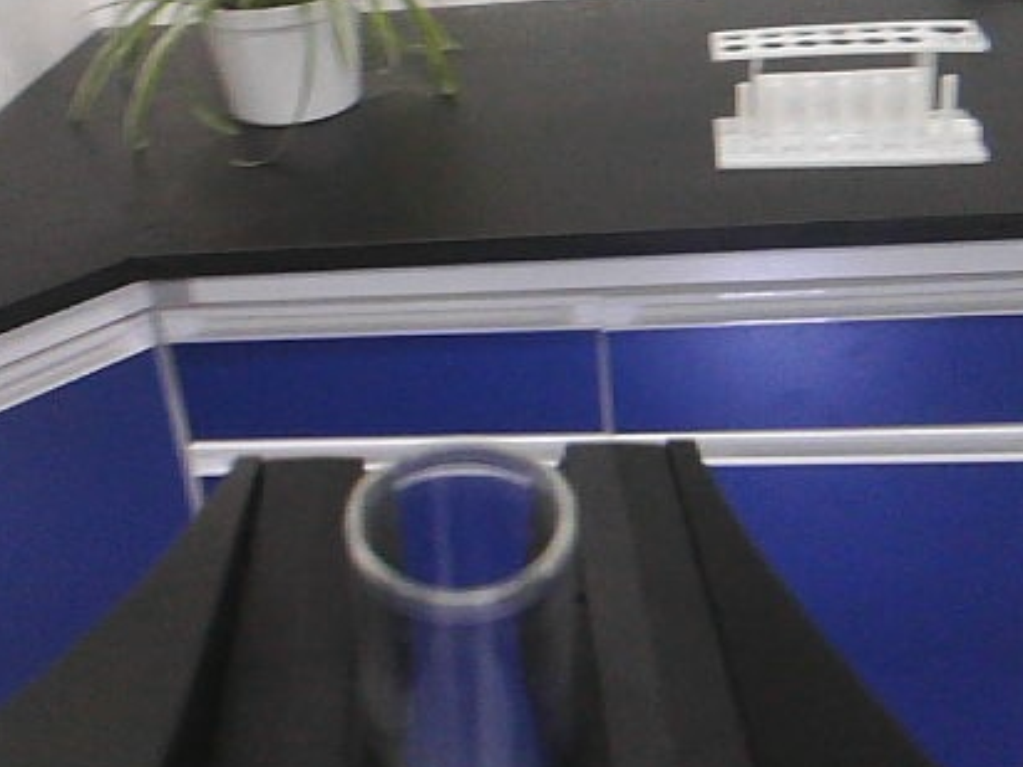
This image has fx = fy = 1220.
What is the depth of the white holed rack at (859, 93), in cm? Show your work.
Real size ~ 19.6 cm
Edges: (737, 96), (957, 92)
Size in the image = sqrt((957 - 737)**2 + (96 - 92)**2) = 220 px
Distance = focal length * real size / size in the image = 1220 * 19.6 / 220 = 108.7 cm
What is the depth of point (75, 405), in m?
1.05
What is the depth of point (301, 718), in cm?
8.4
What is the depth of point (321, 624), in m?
0.09
